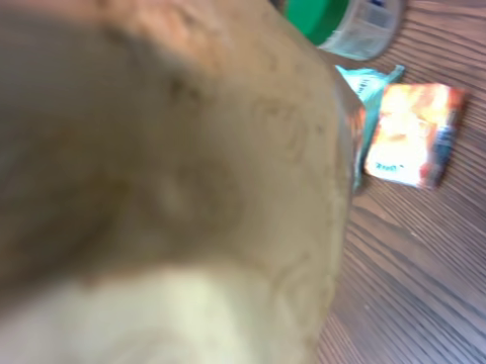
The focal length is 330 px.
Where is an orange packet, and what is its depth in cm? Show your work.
Location: (411, 146)
Edge pixels: (401, 182), (427, 84)
Size in the image = √((427 − 401)² + (182 − 84)²) = 101 px
Real size ≈ 7.3 cm
Distance = focal length × real size / size in the image = 330 × 7.3 / 101 = 23.9 cm
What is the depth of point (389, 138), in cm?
25.5
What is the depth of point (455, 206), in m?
0.232
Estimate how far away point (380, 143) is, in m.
0.262
